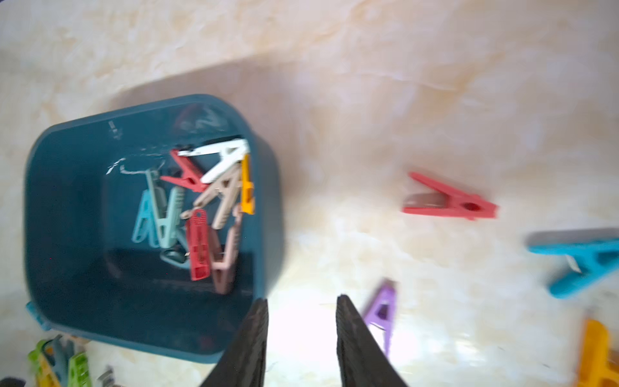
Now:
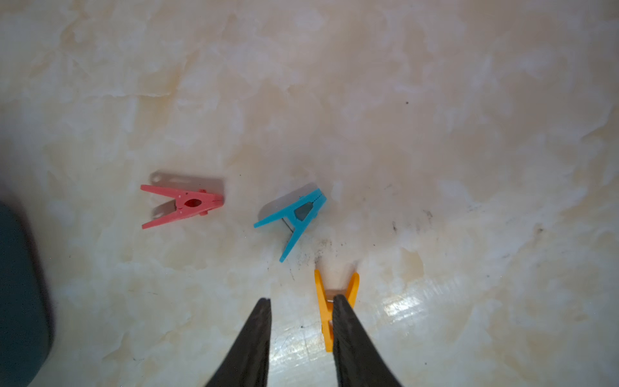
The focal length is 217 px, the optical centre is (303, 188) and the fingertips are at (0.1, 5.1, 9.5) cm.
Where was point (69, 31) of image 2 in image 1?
[362, 6]
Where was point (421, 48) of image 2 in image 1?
out of view
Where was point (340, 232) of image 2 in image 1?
out of view
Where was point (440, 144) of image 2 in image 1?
out of view
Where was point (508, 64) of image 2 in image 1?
out of view
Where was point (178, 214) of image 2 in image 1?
[449, 212]
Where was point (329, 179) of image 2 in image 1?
out of view
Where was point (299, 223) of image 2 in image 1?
[599, 268]
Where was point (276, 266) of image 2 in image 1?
[535, 296]
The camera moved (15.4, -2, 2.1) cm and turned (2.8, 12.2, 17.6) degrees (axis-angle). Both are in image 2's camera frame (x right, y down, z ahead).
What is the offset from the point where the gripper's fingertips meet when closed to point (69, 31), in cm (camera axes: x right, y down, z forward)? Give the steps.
Match in image 1: (362, 6)
Lens distortion: small
Corrected for the turn = (362, 6) rotated by (-2.8, -12.2, -17.6) degrees = (261, 23)
Parallax in x = 261 - 69 = 192 px
Pixels from centre = 261 - 303 = -42 px
Depth = (focal length · move right - pixels from centre · move ahead) / parallax = (217 · 15.4 - (-42) · 2.1) / 192 = (3341.8 - (-88.2)) / 192 = 3430 / 192 = 17.9 cm
Right of the camera ≈ -19.3 cm
Down from the camera ≈ -12.2 cm
From the fingertips = (right, down, depth) - fingertips = (-19.3, -12.2, 17.9) - (0.1, 5.1, 9.5) = (-19.4, -17.3, 8.4) cm
Between the fingers? no
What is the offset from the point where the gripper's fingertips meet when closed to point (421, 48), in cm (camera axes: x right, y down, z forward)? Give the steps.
Match in image 1: out of view, so can't triangulate
Estimated depth ≈ 14.8 cm
Right of the camera ≈ 8.1 cm
Down from the camera ≈ -8.9 cm
From the fingertips = (right, down, depth) - fingertips = (8.1, -8.9, 14.8) - (0.1, 5.1, 9.5) = (8.0, -14.0, 5.3) cm
Between the fingers? no
